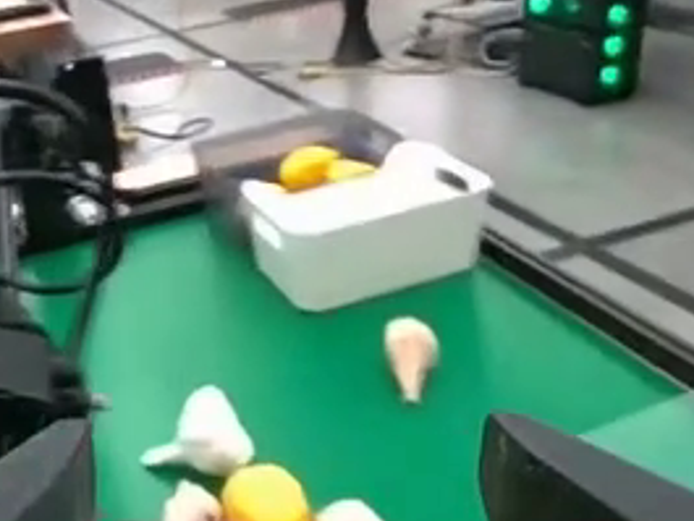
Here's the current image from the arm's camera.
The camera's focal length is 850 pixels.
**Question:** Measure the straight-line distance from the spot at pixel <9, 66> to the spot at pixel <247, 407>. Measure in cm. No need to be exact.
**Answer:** About 187 centimetres.

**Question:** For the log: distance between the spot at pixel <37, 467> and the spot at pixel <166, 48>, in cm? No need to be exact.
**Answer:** About 519 centimetres.

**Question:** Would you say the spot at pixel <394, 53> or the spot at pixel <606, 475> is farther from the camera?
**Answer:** The spot at pixel <394, 53>.

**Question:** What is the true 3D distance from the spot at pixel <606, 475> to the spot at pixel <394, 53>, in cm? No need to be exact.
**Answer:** About 463 centimetres.

